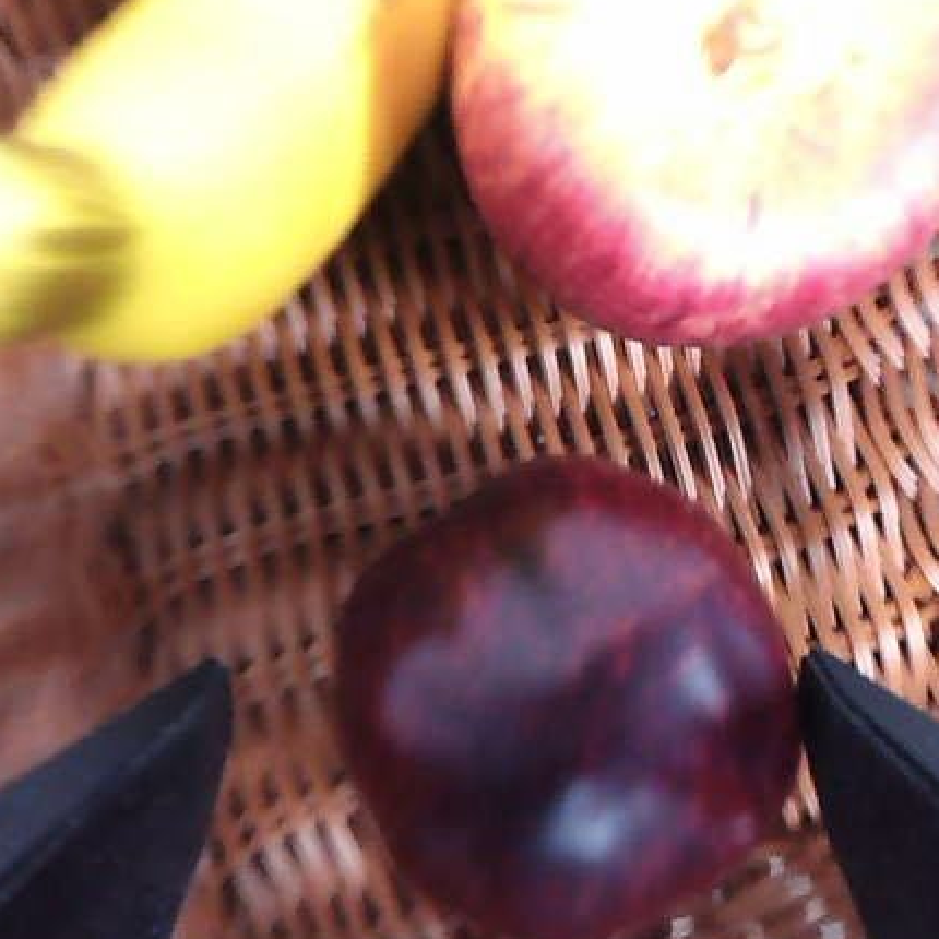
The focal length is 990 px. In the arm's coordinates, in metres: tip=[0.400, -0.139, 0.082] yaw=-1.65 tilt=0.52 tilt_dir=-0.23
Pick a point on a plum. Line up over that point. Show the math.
Plum: at (568, 702)
Going straight down, the gripper lands at: (526, 682)
Offset right in the picture: about 0.003 m
Offset up in the picture: about -0.001 m
Picture right, in the arm's axes = (cos(yaw), sin(yaw)) = (cos(-1.65), sin(-1.65)) = (-0.079, -0.997)
Picture up, in the arm's axes = (-sin(yaw), cos(yaw)) = (0.997, -0.079)
Move = offset right * picture right + offset up * picture up = 0.003 * (-0.079, -0.997) + (-0.001) * (0.997, -0.079) = (-0.001, -0.003) m
New position = tip + move = (0.400, -0.139) + (-0.001, -0.003) = (0.399, -0.142) m
Distance to move = sqrt((-0.001)^2 + (-0.003)^2) = 0.003 m
Lined up before the move (within 0.02 m)? 0.003 < 0.02, so yes
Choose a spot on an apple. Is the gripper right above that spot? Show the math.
Apple: at (734, 119)
Going straight down, the gripper lands at: (526, 682)
Offset right in the picture: about 0.023 m
Offset up in the picture: about 0.065 m
Picture right, in the arm's axes = (cos(yaw), sin(yaw)) = (cos(-1.65), sin(-1.65)) = (-0.079, -0.997)
Picture up, in the arm's axes = (-sin(yaw), cos(yaw)) = (0.997, -0.079)
Move = offset right * picture right + offset up * picture up = 0.023 * (-0.079, -0.997) + 0.065 * (0.997, -0.079) = (0.063, -0.028) m
New position = tip + move = (0.400, -0.139) + (0.063, -0.028) = (0.463, -0.167) m
Distance to move = sqrt(0.063^2 + (-0.028)^2) = 0.069 m
Lined up (within 0.02 m)? 0.069 >= 0.02, so no
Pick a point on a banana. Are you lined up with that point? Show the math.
Banana: at (151, 162)
Going straight down, the gripper lands at: (526, 682)
Offset right in the picture: about -0.040 m
Offset up in the picture: about 0.054 m
Picture right, in the arm's axes = (cos(yaw), sin(yaw)) = (cos(-1.65), sin(-1.65)) = (-0.079, -0.997)
Picture up, in the arm's axes = (-sin(yaw), cos(yaw)) = (0.997, -0.079)
Move = offset right * picture right + offset up * picture up = -0.040 * (-0.079, -0.997) + 0.054 * (0.997, -0.079) = (0.057, 0.036) m
New position = tip + move = (0.400, -0.139) + (0.057, 0.036) = (0.457, -0.103) m
Distance to move = sqrt(0.057^2 + 0.036^2) = 0.067 m
Lined up (within 0.02 m)? 0.067 >= 0.02, so no
